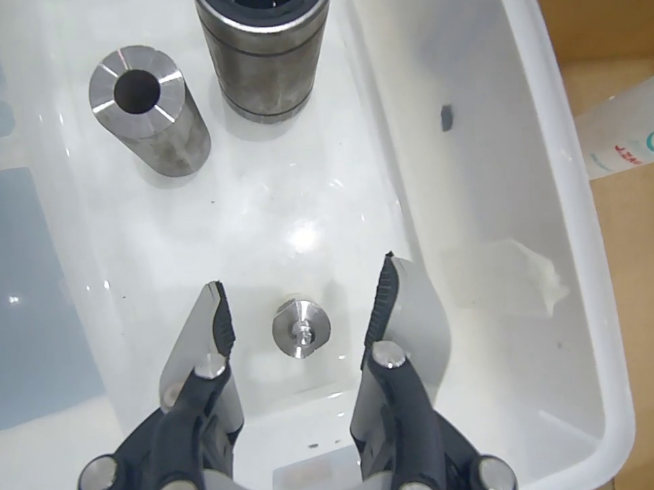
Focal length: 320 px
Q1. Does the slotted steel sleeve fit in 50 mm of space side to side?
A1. Yes.

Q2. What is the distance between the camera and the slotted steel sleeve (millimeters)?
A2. 126 mm.

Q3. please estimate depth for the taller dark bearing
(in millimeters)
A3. 109 mm.

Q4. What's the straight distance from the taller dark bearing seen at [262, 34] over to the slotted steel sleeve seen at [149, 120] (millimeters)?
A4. 55 mm.

